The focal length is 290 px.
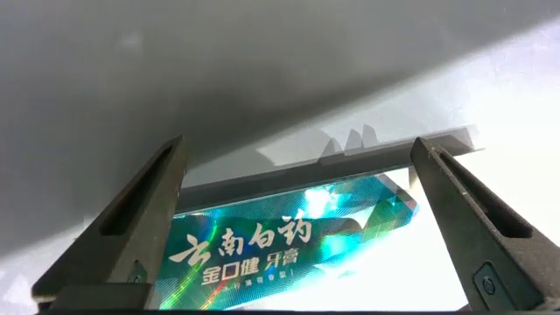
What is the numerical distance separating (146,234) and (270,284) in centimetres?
7.6

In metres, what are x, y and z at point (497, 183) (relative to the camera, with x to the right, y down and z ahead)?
(0.133, 0.013, 0.176)

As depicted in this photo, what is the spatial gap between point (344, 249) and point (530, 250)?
87mm

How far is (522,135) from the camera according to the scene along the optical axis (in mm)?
184

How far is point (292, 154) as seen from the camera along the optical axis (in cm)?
17.3

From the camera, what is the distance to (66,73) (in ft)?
0.55

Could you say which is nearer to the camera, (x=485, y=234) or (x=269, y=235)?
(x=485, y=234)

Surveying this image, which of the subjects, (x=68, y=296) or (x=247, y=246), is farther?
(x=247, y=246)

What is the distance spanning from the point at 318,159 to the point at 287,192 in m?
0.03

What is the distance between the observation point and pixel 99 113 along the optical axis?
16.7cm

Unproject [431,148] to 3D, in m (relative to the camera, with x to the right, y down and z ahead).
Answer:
(0.060, -0.005, 0.115)

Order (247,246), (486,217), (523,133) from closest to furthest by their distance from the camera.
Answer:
(486,217) < (247,246) < (523,133)

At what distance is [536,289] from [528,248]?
0.45 inches

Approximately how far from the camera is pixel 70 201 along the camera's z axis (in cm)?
15.6

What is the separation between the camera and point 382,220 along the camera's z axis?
0.16m

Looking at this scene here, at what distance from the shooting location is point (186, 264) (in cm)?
13.1

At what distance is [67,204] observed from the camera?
0.16 meters

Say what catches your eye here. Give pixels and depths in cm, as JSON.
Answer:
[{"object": "shiny teal box", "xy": [290, 246], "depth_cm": 14.4}]
